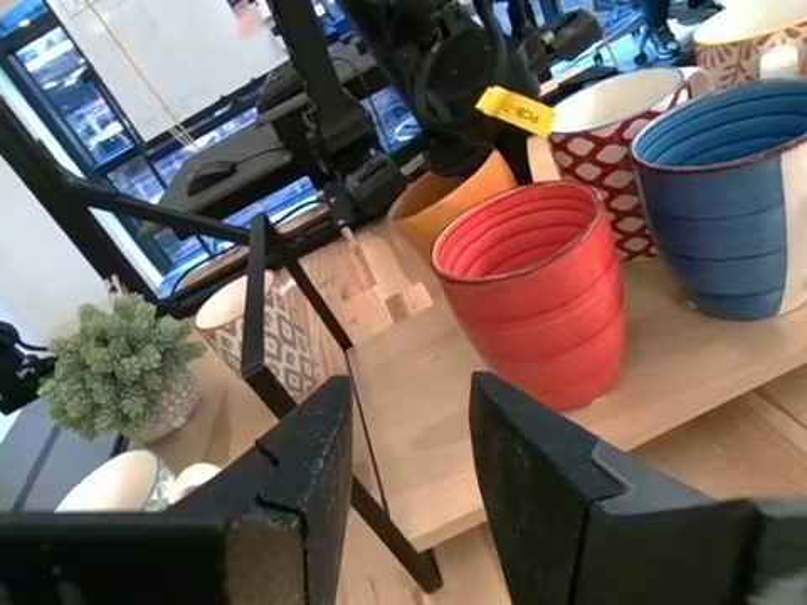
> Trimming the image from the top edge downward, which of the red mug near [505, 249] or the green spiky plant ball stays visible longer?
The green spiky plant ball.
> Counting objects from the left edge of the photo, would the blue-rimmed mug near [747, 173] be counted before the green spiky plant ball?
No.
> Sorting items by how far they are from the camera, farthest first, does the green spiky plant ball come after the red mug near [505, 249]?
No.
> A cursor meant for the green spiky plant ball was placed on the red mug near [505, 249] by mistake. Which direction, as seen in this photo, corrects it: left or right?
Left.
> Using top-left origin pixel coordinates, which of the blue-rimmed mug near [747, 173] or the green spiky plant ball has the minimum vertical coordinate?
The blue-rimmed mug.
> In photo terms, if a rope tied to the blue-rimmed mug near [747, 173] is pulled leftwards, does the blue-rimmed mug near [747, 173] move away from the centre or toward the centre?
Toward the centre.
